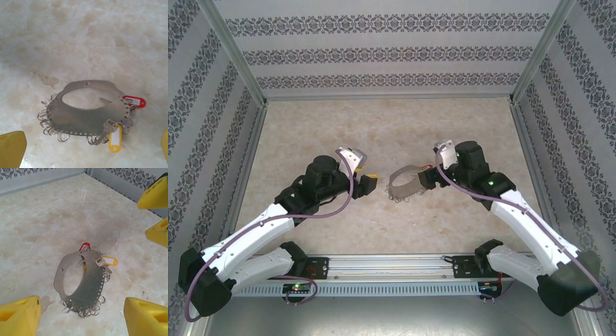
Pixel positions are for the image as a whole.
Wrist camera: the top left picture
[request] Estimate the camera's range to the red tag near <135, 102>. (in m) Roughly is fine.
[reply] 0.28 m
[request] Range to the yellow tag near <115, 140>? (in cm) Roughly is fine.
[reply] 23 cm
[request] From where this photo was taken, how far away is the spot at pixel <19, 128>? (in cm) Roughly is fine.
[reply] 30 cm
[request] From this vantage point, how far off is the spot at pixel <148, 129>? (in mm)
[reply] 253 mm
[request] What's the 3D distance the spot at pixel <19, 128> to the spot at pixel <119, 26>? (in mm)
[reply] 352 mm
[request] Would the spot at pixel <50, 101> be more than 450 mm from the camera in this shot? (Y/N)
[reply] N
